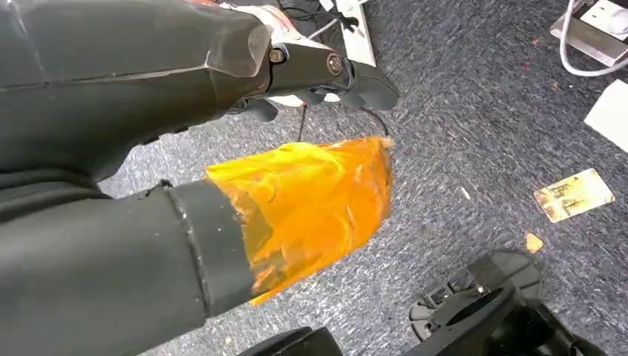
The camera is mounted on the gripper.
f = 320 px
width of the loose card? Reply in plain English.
The loose card is approximately 0.054 m in width.
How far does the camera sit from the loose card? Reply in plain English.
The camera sees the loose card at a depth of 0.457 m.
